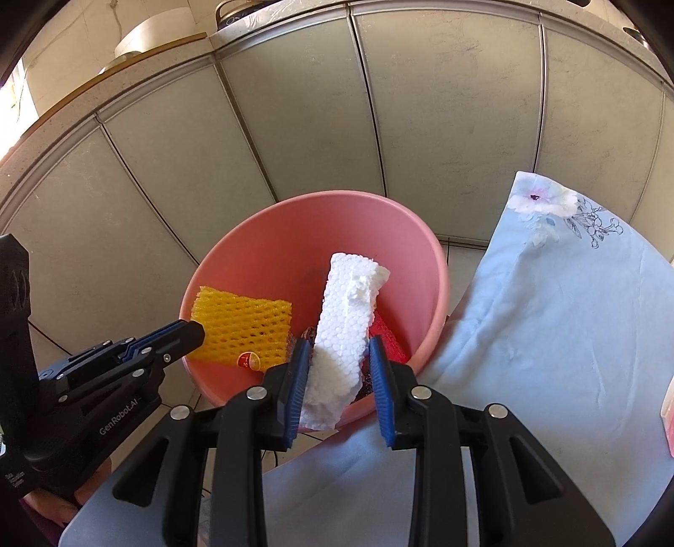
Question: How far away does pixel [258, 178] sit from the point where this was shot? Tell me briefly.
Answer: Maybe 743 millimeters.

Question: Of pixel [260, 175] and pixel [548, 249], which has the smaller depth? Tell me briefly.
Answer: Pixel [548, 249] is closer to the camera.

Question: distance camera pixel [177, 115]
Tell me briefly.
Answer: It's about 431 millimeters away.

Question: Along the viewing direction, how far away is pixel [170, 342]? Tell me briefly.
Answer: Somewhere near 129 millimeters.

